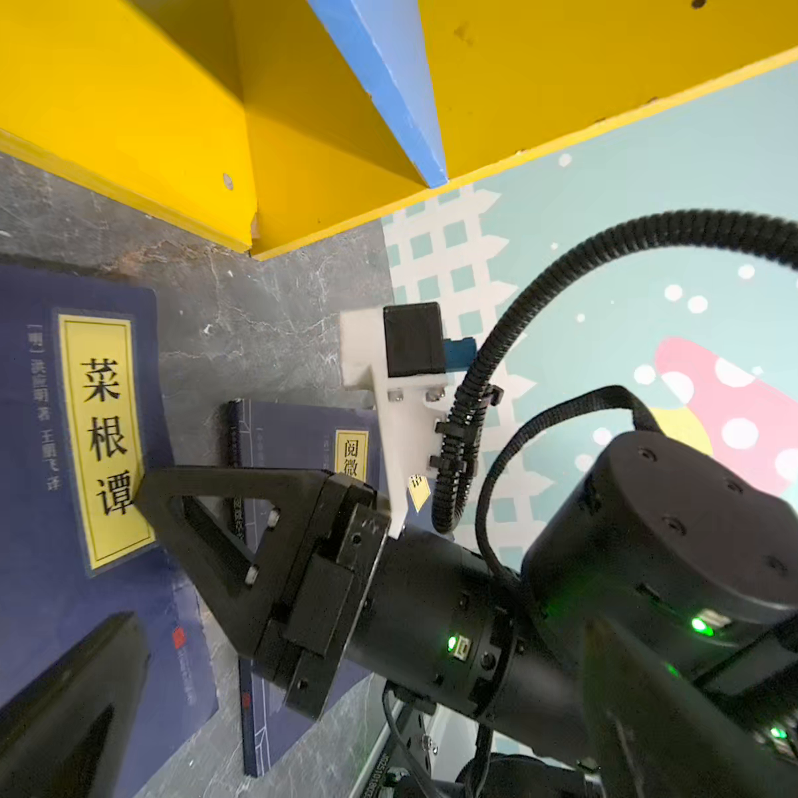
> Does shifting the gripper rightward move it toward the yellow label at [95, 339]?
no
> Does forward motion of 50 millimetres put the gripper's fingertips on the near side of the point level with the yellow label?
yes
